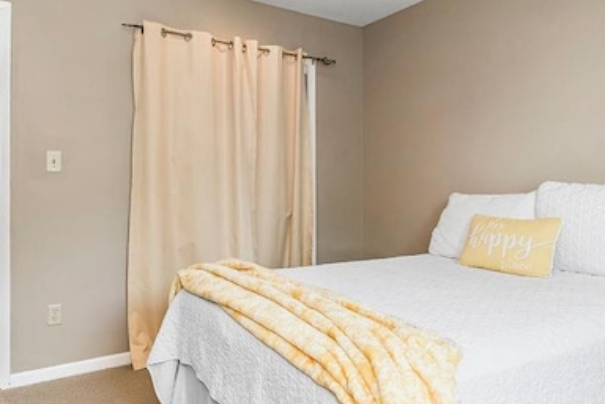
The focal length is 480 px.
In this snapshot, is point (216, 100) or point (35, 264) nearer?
point (35, 264)

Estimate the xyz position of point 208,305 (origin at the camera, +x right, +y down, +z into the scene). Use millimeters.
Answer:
(-369, 399, 1881)

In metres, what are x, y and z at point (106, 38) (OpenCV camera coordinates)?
(-1.20, -1.00, 2.83)

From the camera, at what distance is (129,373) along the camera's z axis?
287 cm

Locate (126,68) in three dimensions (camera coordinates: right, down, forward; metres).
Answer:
(-1.10, -0.84, 2.91)

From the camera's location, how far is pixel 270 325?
1480 millimetres

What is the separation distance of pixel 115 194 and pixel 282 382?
1983 millimetres

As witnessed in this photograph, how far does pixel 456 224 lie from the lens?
280 cm

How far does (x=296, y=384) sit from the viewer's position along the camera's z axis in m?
1.31

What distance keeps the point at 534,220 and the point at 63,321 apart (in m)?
2.63

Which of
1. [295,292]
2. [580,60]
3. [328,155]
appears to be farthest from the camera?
[328,155]

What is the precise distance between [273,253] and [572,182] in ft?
6.40

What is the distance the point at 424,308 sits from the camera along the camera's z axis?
1.69 m

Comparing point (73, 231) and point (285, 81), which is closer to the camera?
point (73, 231)

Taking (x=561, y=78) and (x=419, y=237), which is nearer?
(x=561, y=78)

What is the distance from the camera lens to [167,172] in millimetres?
3032

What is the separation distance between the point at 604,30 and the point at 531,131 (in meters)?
0.62

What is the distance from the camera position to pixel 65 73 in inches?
107

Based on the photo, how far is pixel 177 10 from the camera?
3.07 metres

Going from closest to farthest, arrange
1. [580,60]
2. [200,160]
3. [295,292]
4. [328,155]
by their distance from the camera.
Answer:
[295,292]
[580,60]
[200,160]
[328,155]

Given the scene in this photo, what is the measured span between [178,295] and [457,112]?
85.7 inches

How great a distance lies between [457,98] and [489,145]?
412 millimetres

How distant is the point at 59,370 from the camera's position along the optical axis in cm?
278
